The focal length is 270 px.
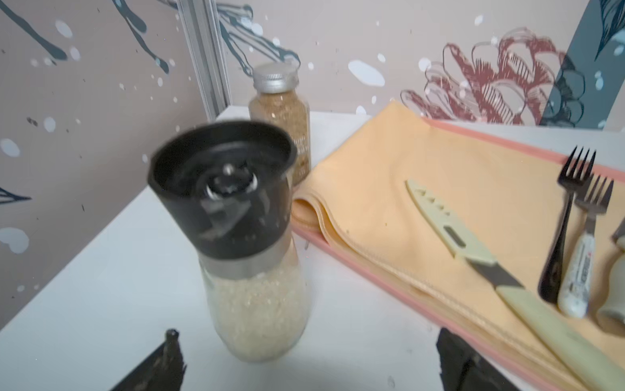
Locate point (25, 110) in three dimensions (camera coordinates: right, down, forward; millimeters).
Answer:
(-256, -71, 237)

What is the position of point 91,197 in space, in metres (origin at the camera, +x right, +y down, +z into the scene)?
(-0.248, 0.002, 0.300)

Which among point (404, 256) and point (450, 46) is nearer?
point (404, 256)

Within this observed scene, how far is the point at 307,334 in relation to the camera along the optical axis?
7.22 inches

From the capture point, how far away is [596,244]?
22.6 cm

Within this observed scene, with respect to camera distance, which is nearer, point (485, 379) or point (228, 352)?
point (485, 379)

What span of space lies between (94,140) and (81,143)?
0.046 feet

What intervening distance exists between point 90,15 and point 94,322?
11.41 inches

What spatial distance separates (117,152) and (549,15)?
59.3 centimetres

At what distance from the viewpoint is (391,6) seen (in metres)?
0.398

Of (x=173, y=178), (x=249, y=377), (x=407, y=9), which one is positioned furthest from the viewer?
(x=407, y=9)

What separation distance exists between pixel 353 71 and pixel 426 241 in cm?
31.9

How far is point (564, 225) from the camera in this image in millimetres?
242

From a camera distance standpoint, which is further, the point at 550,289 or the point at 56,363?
the point at 550,289

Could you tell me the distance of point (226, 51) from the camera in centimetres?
47.7

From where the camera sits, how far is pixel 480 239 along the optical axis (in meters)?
0.234

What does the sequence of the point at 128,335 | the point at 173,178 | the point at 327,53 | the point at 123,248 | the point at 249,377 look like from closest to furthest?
the point at 173,178 < the point at 249,377 < the point at 128,335 < the point at 123,248 < the point at 327,53

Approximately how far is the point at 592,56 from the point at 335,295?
0.488 metres

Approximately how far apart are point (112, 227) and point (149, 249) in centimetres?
6.1

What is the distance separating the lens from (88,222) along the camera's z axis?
299 millimetres

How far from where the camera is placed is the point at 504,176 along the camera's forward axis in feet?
0.973

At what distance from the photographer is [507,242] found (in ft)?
0.760

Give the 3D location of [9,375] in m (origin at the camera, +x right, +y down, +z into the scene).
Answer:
(-0.192, 0.106, 0.169)
